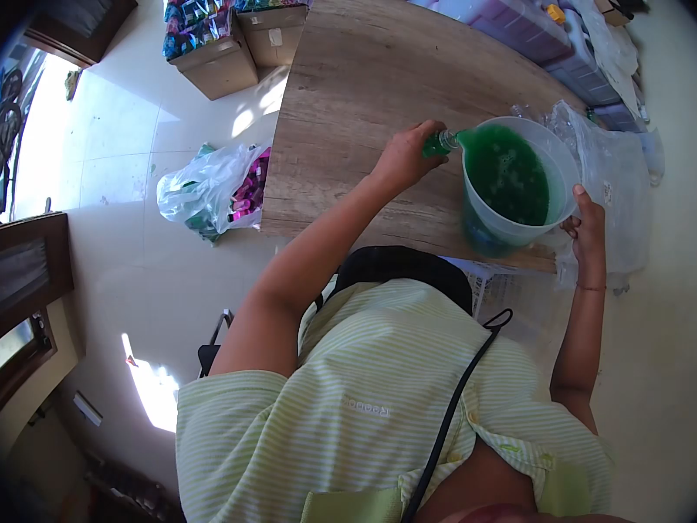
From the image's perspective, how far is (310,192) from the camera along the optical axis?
48.1 cm

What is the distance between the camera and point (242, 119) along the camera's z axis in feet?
3.45

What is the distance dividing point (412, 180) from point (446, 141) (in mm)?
83

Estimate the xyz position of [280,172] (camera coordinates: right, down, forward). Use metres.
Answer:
(-0.126, -0.163, 0.465)

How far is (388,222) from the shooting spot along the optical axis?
20.14 inches

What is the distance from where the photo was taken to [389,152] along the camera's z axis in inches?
13.39

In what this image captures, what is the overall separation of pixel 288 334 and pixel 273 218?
0.27 metres

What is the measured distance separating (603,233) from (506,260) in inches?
12.48

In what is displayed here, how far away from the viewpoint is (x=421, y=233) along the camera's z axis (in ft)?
1.72

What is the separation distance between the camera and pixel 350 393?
6.33 inches

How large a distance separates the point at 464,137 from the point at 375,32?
34.0cm

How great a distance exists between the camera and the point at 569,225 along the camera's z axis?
0.29 m

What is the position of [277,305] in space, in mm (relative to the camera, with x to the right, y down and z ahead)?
(-73, 45, 268)

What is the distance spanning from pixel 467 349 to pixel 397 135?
28.7cm

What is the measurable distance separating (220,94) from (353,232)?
1132 mm

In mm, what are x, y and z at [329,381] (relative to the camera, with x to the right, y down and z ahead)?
(-14, 83, 173)

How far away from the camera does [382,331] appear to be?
210mm

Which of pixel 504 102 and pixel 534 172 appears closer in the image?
pixel 534 172

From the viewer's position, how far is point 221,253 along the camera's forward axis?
46.72 inches
